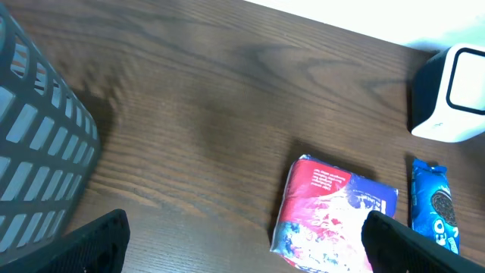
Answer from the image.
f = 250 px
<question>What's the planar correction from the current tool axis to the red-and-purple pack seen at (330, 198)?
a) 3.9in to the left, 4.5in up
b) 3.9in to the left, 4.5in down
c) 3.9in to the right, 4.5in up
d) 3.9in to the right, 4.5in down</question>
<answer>d)</answer>
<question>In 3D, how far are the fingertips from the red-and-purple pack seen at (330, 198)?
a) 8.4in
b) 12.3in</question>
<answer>a)</answer>
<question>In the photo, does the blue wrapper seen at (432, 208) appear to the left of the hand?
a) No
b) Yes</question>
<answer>a)</answer>
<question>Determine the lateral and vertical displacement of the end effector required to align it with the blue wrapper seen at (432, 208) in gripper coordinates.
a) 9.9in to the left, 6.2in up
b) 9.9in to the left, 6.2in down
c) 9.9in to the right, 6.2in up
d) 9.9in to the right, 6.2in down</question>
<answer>d)</answer>
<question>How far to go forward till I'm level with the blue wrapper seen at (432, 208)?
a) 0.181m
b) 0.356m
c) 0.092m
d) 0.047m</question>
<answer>a)</answer>
